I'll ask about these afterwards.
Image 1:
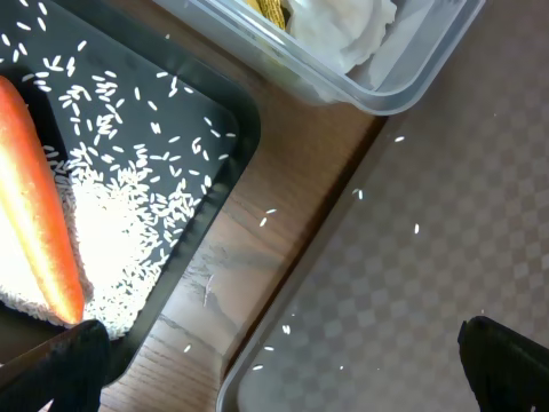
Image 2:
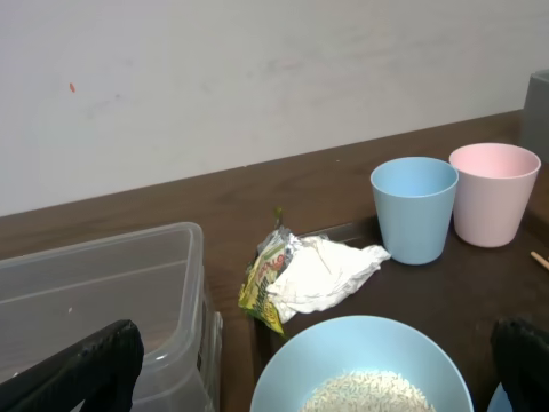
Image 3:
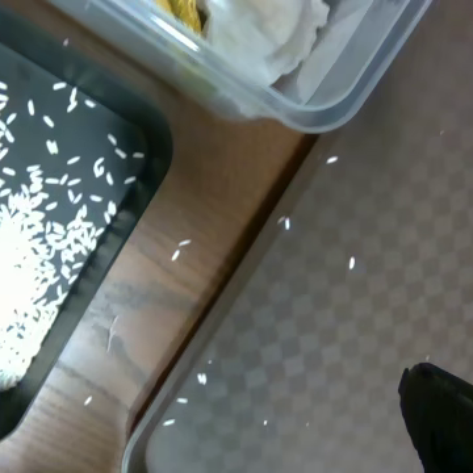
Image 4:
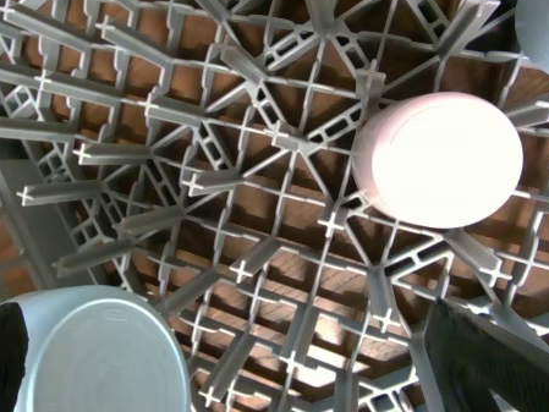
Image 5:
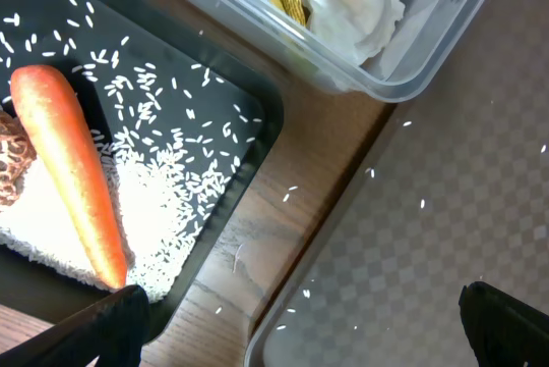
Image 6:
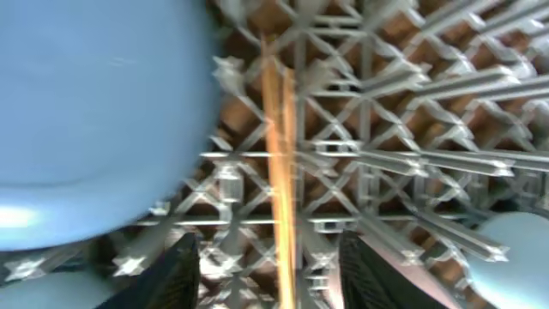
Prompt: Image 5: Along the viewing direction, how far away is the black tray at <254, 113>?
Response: approximately 22.9 centimeters

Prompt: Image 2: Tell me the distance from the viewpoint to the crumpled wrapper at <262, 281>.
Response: approximately 31.0 centimeters

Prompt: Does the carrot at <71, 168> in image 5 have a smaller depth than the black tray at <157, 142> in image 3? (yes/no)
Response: yes

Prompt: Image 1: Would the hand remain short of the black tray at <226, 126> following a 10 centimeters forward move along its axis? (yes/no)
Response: yes

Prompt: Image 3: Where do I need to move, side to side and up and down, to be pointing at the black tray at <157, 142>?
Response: left: 2.4 centimeters, up: 1.7 centimeters

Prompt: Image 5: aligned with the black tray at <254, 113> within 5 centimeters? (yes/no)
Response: yes

